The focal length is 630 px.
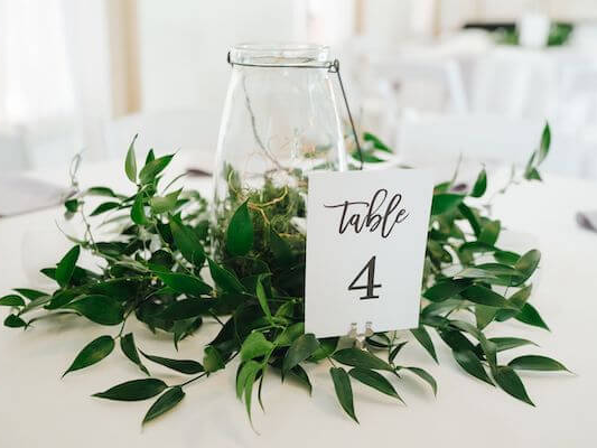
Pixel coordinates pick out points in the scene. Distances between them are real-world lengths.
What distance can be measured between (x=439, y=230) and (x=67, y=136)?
1.80 metres

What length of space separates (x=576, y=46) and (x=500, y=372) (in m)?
3.45

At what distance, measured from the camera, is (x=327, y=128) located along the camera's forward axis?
0.64m

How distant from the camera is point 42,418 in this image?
1.56ft

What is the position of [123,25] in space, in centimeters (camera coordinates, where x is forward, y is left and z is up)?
(245, 69, 78)

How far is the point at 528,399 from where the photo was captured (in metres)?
0.50

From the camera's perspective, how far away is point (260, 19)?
3047 mm

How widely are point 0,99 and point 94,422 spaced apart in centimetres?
180

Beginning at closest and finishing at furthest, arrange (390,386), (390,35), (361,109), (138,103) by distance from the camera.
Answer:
1. (390,386)
2. (361,109)
3. (138,103)
4. (390,35)

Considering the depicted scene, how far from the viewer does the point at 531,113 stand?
2943 millimetres

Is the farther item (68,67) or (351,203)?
(68,67)

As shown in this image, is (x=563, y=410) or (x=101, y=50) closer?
(x=563, y=410)

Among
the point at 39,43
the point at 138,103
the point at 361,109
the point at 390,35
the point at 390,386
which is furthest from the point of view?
the point at 390,35

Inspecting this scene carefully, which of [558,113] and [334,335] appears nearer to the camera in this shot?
[334,335]

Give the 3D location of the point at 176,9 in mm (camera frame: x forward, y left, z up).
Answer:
(2587, 506, 889)

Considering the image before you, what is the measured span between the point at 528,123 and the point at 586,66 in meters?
1.65

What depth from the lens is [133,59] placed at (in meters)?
2.52

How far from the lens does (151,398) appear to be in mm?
504

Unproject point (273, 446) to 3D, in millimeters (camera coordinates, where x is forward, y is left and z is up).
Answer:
(454, 18, -161)

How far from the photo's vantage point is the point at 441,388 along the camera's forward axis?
1.74 feet

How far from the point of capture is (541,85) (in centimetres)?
296

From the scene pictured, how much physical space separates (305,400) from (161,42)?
2336 millimetres

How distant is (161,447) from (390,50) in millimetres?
4626
